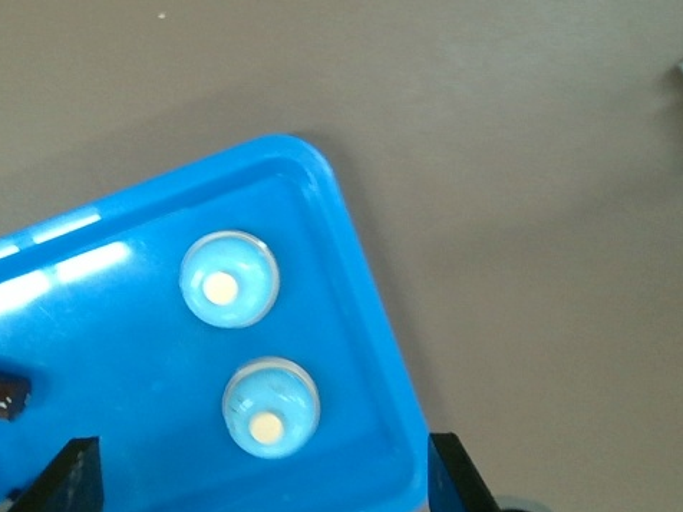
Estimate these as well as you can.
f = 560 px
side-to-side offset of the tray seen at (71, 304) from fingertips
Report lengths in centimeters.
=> left: 14.7 centimeters
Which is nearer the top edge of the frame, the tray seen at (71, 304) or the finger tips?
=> the tray seen at (71, 304)
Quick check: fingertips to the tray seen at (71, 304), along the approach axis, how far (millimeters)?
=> 222 millimeters
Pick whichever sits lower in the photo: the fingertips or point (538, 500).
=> point (538, 500)
